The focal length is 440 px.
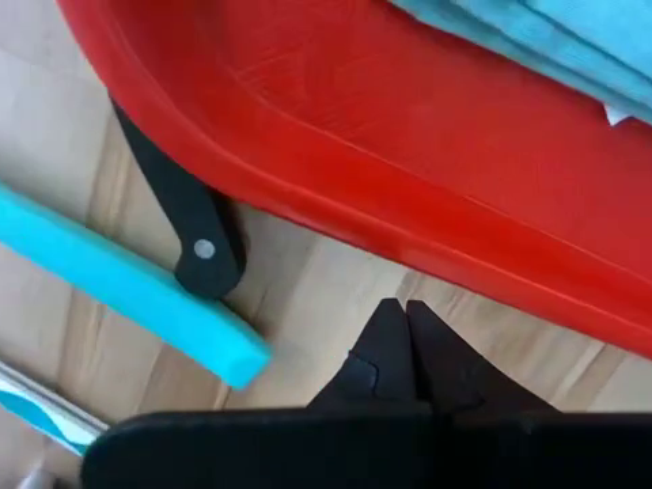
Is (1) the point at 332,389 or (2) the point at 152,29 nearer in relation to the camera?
(1) the point at 332,389

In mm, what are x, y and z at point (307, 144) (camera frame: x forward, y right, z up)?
(125, -5, 28)

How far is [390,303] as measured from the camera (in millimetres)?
102

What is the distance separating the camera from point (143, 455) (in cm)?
3.6

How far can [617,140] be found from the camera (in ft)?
0.42

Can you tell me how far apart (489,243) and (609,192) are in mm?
44

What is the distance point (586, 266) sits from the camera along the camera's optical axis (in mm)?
145

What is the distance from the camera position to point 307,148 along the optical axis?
0.12 m

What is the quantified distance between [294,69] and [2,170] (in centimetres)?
8.5

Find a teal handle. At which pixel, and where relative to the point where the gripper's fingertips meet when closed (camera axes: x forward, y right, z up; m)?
(83, 258), offset (0.026, -0.091, 0.016)

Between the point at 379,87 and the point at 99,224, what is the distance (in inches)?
3.57

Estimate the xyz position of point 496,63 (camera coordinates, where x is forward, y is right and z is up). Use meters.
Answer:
(0.119, 0.048, 0.051)

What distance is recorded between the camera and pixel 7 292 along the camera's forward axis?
143 millimetres

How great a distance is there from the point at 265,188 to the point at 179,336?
0.201 ft

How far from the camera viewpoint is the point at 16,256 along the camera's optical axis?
0.14 metres

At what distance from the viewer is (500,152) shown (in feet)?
0.43

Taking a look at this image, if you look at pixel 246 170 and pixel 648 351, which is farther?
pixel 648 351

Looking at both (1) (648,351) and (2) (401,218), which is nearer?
(2) (401,218)
